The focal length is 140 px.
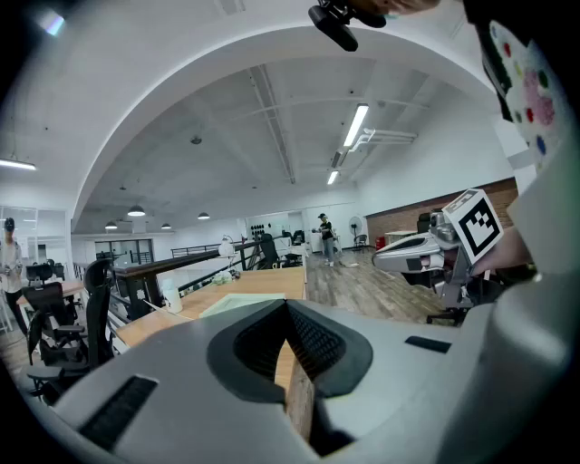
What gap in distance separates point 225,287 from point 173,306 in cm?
42.9

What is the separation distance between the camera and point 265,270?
4.535 feet

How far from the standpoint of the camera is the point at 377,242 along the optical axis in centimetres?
465.6

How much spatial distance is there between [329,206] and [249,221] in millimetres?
3699

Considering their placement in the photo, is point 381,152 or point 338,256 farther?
point 338,256

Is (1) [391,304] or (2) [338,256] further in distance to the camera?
(2) [338,256]

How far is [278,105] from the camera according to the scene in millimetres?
1758

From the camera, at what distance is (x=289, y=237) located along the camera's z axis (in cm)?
308.8

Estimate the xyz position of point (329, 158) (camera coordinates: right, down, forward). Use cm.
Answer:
(143.8, -255.7, 428.6)

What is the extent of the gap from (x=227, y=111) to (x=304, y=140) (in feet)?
6.852

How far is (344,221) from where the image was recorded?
599.8 cm

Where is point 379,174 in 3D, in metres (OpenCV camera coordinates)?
(3.284, -2.070, 4.170)

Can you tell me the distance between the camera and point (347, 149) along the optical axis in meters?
2.892

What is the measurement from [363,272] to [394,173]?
124.08 inches

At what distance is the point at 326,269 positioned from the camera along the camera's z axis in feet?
12.169

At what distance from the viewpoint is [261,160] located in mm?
4102

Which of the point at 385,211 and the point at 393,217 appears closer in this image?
the point at 393,217
